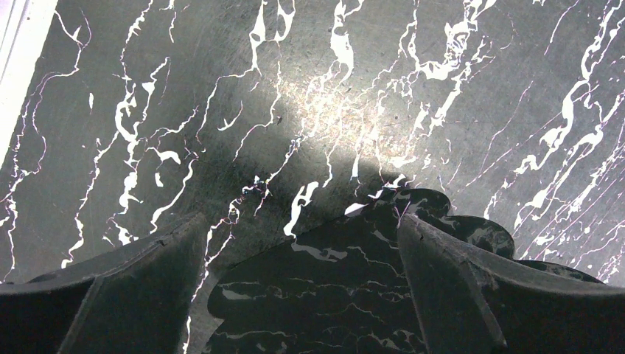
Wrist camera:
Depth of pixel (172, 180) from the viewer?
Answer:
0.242 m
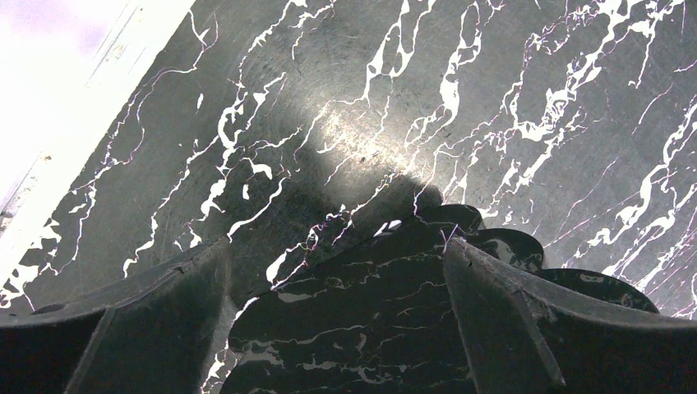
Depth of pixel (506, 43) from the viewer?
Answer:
0.267 m
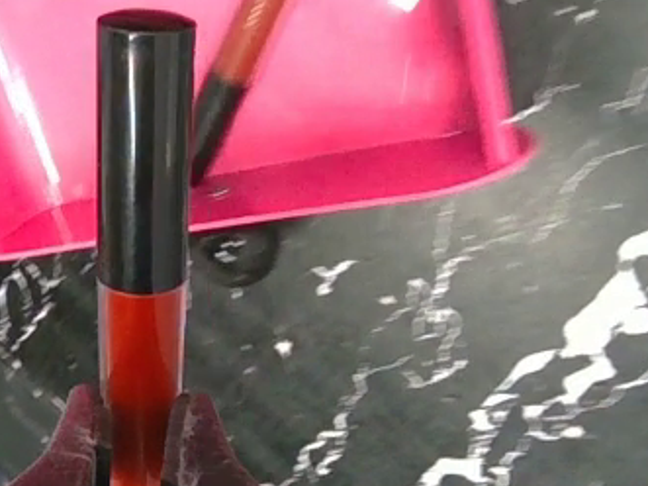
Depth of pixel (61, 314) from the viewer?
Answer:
0.327 m
